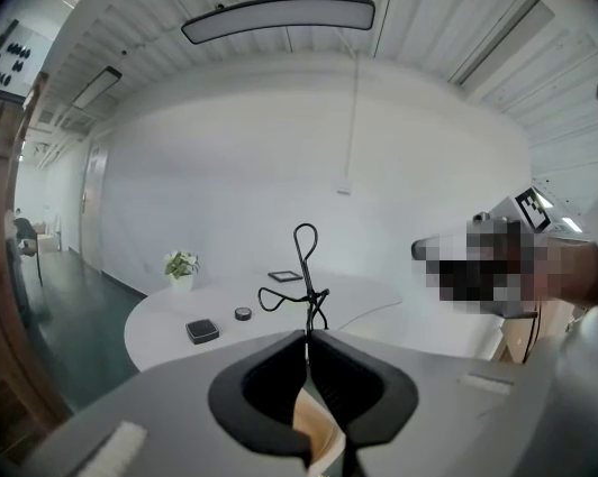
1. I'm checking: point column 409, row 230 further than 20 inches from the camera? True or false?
true
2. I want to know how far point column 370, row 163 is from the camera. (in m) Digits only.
1.080
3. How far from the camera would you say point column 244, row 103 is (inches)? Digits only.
46.3
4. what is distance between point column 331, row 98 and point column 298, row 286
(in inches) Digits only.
53.7
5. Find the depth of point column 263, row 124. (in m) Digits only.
1.167
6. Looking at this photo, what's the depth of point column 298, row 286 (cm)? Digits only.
78.4
